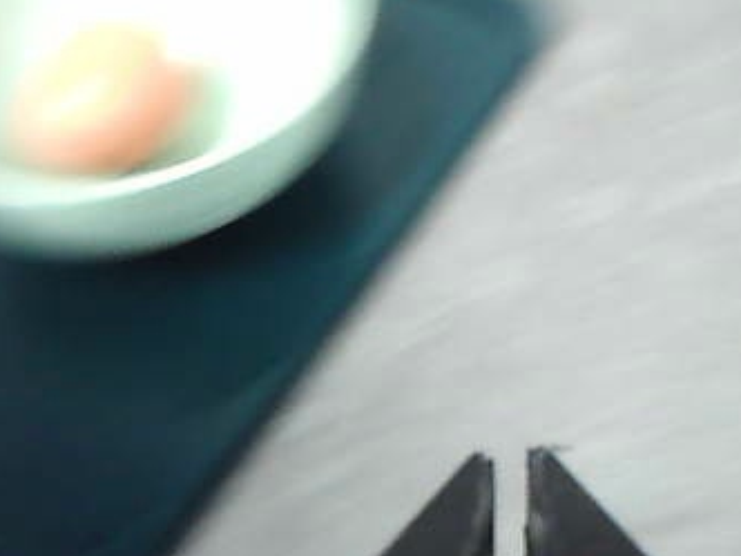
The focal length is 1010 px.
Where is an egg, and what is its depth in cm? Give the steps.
Position in the image: (99, 110)
Edges: (35, 166), (161, 49)
Size in pixels = sqrt((161 - 35)^2 + (166 - 49)^2) = 172 px
True size: about 5.3 cm
Depth = focal length * true size / size in pixels = 1010 * 5.3 / 172 = 31.1 cm
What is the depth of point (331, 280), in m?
0.311
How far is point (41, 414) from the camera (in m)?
0.282
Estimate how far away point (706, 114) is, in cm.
37.1
